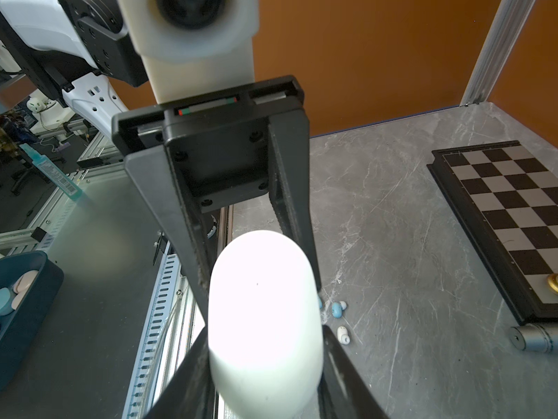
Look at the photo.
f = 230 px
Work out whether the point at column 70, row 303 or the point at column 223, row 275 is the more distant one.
The point at column 70, row 303.
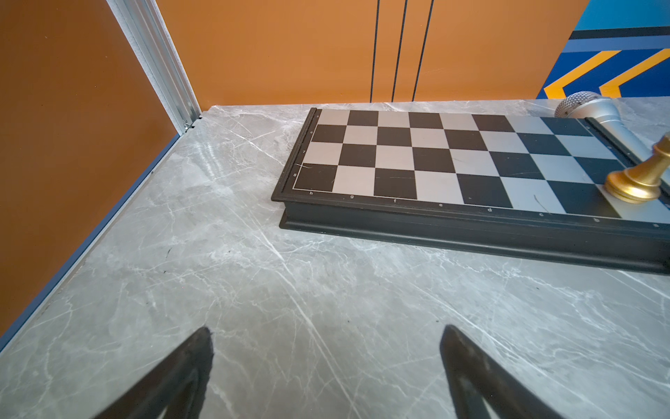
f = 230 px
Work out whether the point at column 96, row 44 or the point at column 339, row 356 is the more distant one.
The point at column 96, row 44.
